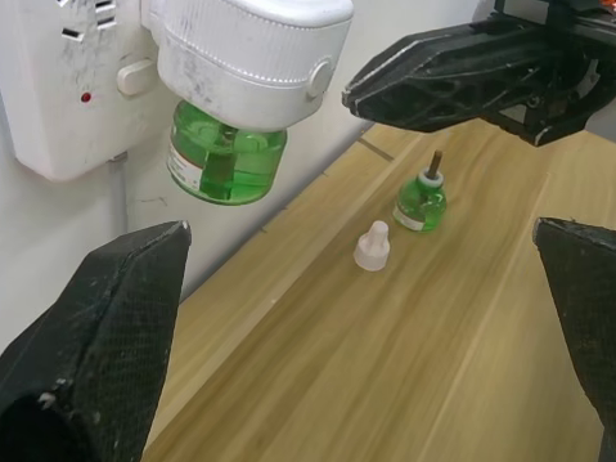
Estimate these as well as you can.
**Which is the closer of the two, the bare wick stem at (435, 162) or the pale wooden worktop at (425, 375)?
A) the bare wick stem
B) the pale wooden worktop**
B

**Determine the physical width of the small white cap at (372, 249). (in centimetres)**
2.8 centimetres

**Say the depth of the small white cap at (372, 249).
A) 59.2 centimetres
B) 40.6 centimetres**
B

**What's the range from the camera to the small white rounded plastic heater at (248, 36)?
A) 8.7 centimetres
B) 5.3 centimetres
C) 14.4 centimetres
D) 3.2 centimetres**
C

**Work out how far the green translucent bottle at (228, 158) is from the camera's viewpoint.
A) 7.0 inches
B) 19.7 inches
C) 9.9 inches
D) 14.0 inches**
A

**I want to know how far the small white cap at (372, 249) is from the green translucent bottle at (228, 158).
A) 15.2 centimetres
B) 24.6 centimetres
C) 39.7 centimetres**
B

